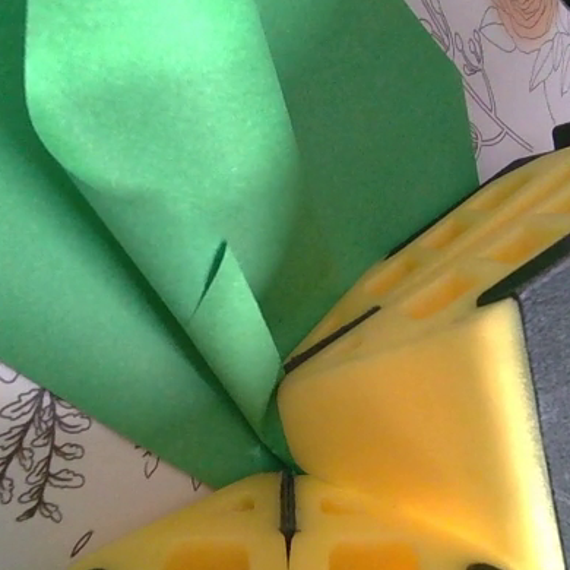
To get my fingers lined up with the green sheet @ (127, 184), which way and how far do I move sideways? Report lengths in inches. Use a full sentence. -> To line the gripper up with the green sheet @ (127, 184), it needs to move 0.8 inches to the left.
